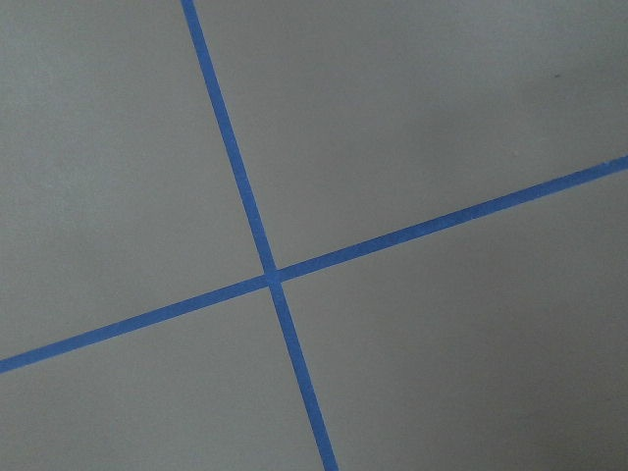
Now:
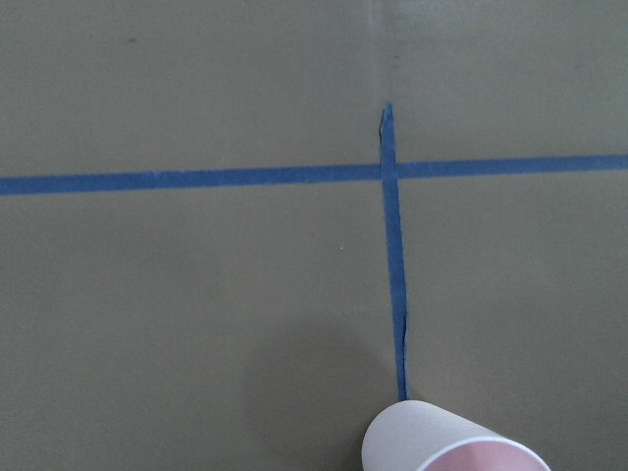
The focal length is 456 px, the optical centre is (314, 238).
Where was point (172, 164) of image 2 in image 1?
[612, 154]
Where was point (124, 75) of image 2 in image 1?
[558, 103]
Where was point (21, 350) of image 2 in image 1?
[553, 309]
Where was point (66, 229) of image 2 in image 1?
[556, 219]
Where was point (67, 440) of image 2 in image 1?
[604, 365]
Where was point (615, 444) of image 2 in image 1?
out of view
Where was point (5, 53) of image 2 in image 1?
[477, 113]
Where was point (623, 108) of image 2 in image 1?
out of view
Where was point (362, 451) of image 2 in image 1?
out of view
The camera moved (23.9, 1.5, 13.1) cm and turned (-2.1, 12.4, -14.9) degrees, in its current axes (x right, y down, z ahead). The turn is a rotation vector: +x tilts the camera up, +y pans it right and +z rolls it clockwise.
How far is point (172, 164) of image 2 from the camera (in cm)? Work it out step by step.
In image 1: (612, 154)
Lens distortion: small
Without the rotation = (612, 154) rotated by (2.1, -12.4, 14.9) degrees = (501, 206)
Shift in x = 501 − 172 = 329 px
Pixels from centre = 501 − 314 = 187 px
Depth = (focal length × move right − pixels from centre × move ahead) ÷ shift = (456 × 23.9 − 187 × 13.1) ÷ 329 = (10898.4 − 2449.7) ÷ 329 = 8448.7 ÷ 329 = 25.7 cm
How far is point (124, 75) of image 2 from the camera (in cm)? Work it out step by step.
In image 1: (558, 103)
Lens distortion: small
Without the rotation = (558, 103) rotated by (2.1, -12.4, 14.9) degrees = (470, 148)
Shift in x = 470 − 124 = 346 px
Pixels from centre = 470 − 314 = 156 px
Depth = (focal length × move right − pixels from centre × move ahead) ÷ shift = (456 × 23.9 − 156 × 13.1) ÷ 346 = (10898.4 − 2043.6) ÷ 346 = 8854.8 ÷ 346 = 25.6 cm
